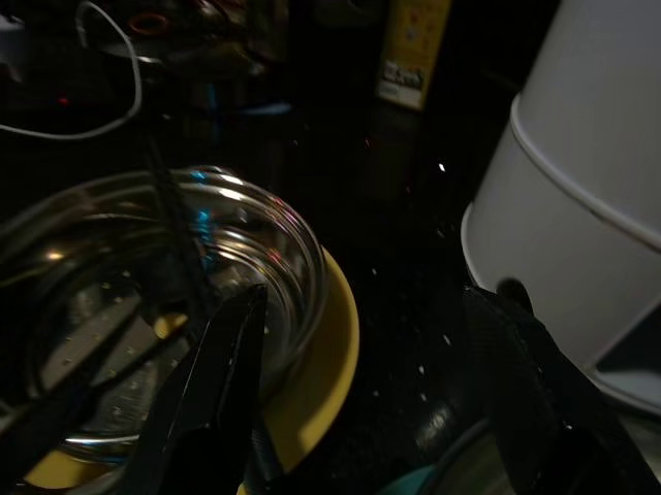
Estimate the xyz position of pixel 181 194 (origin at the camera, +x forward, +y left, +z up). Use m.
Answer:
(0.251, 0.090, 0.028)

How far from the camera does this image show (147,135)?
404mm

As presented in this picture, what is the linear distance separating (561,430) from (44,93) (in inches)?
19.11

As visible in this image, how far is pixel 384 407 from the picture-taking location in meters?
0.224

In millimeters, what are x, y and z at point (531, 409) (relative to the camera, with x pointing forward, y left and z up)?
(73, -35, -29)

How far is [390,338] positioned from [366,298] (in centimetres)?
3.4

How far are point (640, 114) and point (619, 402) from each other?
0.151 m

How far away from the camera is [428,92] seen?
0.499 metres

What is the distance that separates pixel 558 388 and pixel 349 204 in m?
0.298

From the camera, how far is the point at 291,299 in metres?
0.244

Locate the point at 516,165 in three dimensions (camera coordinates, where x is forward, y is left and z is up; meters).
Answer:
(0.237, -0.104, 0.042)

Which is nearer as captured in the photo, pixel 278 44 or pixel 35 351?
pixel 35 351

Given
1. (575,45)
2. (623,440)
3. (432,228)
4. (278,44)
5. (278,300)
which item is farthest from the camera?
(278,44)

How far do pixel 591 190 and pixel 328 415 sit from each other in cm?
16.4

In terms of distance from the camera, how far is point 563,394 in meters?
0.069

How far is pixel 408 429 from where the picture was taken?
217 millimetres

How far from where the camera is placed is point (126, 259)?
259 mm

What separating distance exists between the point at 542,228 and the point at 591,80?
74 mm

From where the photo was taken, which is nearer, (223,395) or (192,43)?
(223,395)

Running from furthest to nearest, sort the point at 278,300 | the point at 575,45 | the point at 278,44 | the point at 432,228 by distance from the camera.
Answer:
the point at 278,44
the point at 432,228
the point at 278,300
the point at 575,45

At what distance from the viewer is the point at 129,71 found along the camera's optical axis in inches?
18.23

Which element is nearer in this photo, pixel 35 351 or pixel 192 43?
pixel 35 351

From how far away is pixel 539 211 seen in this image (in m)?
0.221
